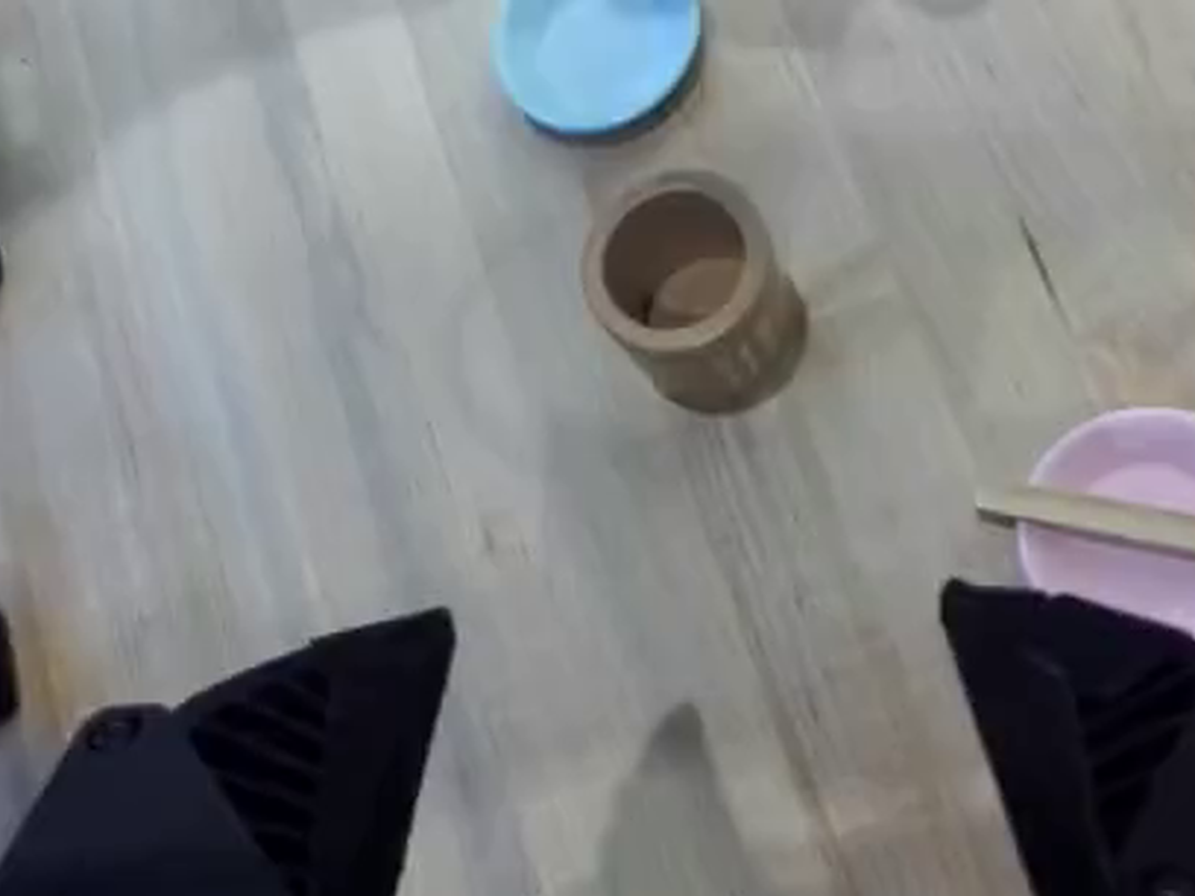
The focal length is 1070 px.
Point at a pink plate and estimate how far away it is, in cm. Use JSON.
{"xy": [1167, 458], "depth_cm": 33.1}
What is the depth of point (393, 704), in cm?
16.1
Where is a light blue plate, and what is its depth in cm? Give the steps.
Location: (596, 57)
Edge pixels: (496, 67), (689, 67)
Size in pixels = 689 - 496 = 193 px
Actual size ≈ 7.2 cm
Distance from the camera = focal length × actual size / size in pixels = 1070 × 7.2 / 193 = 39.9 cm
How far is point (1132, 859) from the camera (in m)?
0.11
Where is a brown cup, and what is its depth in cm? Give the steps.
Location: (680, 221)
Edge pixels: (633, 188), (754, 406)
Size in pixels = √((754 - 633)² + (406 - 188)²) = 249 px
Actual size ≈ 8.0 cm
Distance from the camera = focal length × actual size / size in pixels = 1070 × 8.0 / 249 = 34.4 cm
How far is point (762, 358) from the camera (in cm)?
33.9
